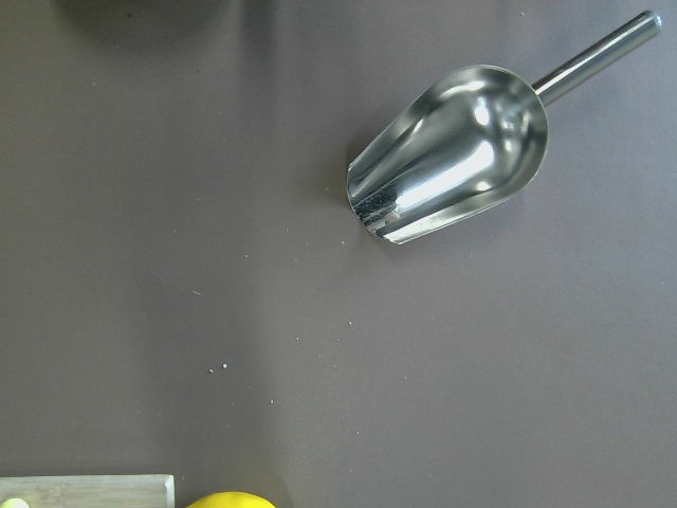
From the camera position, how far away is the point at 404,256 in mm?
381

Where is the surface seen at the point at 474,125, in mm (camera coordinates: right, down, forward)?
(97, -92, 353)

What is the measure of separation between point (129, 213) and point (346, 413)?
22.7 centimetres

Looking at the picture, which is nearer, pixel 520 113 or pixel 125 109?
pixel 520 113

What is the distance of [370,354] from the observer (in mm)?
382

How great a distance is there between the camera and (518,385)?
1.271ft

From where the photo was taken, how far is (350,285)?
0.380 metres

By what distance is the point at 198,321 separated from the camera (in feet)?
1.234

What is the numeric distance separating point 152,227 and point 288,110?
0.446ft

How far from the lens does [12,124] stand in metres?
0.366

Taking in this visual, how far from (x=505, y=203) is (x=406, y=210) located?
83 mm

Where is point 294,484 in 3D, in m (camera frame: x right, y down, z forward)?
(-0.035, 0.182, 0.383)

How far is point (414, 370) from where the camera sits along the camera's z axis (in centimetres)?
38.4

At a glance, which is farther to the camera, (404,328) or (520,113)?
(404,328)

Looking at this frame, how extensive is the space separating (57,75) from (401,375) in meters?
0.347

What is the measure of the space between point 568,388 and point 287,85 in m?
0.325

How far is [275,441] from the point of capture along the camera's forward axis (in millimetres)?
382

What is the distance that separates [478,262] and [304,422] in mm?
185

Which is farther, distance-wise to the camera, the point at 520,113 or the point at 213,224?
the point at 213,224

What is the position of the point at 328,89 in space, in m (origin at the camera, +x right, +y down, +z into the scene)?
(-0.009, -0.125, 0.374)

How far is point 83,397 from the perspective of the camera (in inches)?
14.76
